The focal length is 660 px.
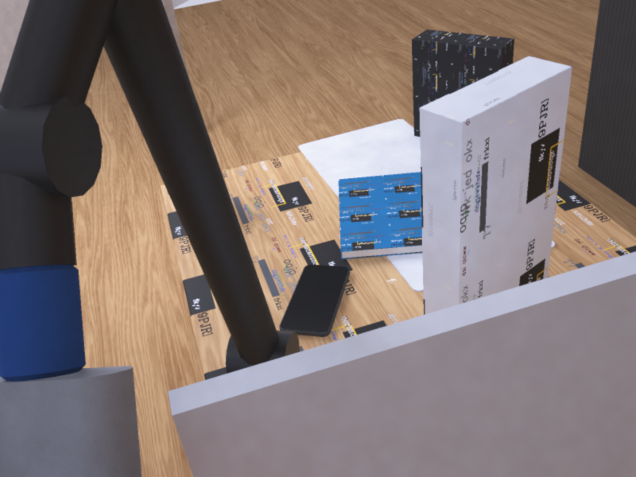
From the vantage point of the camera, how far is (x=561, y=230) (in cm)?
101.3

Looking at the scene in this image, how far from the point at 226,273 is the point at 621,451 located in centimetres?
36.6

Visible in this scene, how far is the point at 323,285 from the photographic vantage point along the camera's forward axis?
3.123 feet

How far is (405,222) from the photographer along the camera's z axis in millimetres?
1044

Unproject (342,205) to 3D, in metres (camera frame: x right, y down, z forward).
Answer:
(0.041, -0.055, 1.106)

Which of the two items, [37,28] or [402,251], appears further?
[402,251]

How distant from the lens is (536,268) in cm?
88.0

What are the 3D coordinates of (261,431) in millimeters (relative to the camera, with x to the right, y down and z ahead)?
(-35, 120, 412)

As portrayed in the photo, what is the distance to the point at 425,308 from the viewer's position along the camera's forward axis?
0.85 metres

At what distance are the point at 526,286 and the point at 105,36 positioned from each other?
30.7cm

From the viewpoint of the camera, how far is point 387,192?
3.688 feet

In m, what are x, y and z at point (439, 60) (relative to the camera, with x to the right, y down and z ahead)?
(0.220, -0.324, 1.197)

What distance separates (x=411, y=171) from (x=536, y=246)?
1.281 feet

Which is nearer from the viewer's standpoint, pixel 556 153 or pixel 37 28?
pixel 37 28

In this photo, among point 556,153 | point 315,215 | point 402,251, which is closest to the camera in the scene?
point 556,153

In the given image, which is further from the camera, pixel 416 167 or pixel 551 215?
pixel 416 167

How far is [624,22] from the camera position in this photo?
2.09 m

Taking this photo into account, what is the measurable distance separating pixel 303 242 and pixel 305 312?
18.2 cm

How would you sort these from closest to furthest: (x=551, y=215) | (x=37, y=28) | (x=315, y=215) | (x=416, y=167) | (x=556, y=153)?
(x=37, y=28), (x=556, y=153), (x=551, y=215), (x=315, y=215), (x=416, y=167)

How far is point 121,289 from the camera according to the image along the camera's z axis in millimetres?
2202

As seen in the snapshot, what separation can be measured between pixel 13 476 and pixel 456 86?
3.386 ft

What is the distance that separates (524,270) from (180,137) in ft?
1.84

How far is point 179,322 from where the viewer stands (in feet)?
6.67
